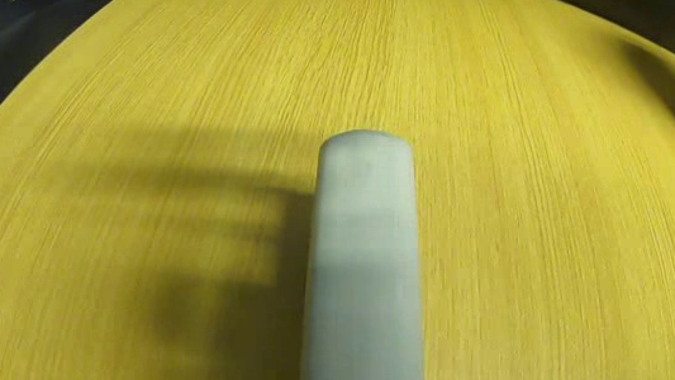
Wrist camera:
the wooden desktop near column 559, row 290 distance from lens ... 21.3 centimeters
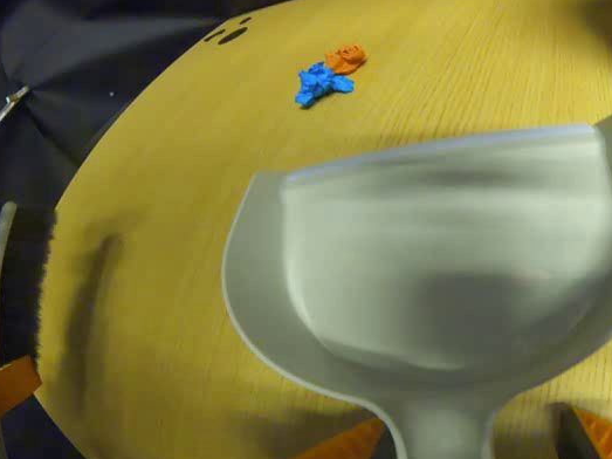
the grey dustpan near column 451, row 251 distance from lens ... 15.4 centimeters
